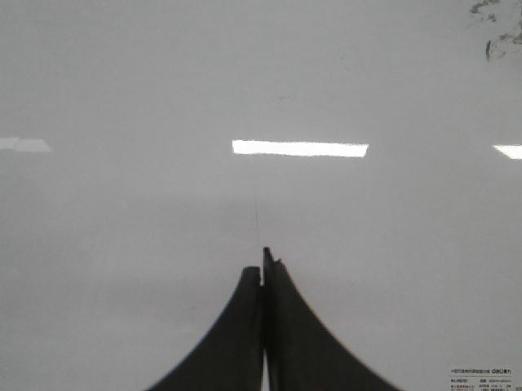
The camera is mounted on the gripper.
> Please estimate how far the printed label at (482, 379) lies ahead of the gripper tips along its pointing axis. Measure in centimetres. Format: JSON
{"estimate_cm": 10.8}
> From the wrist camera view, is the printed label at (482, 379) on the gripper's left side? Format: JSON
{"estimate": false}
